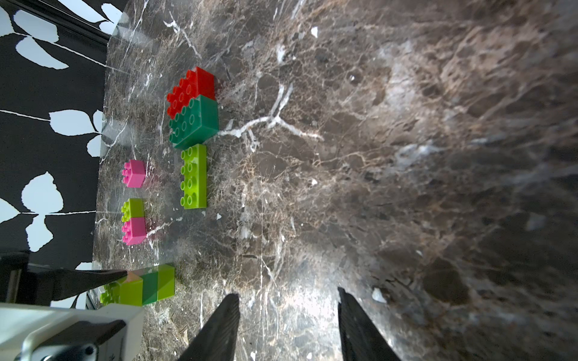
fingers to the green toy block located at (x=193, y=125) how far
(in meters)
0.176

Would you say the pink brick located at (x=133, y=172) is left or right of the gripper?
left

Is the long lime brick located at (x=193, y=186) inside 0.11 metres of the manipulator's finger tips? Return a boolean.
False

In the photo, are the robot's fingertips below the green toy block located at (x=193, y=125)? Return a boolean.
True

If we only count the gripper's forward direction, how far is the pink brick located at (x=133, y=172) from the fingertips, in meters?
0.238

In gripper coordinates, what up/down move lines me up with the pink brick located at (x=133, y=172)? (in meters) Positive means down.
0.040

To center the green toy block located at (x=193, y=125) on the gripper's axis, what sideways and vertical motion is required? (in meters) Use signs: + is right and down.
[-0.094, -0.048]

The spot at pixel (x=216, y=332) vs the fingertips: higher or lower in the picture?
Lower

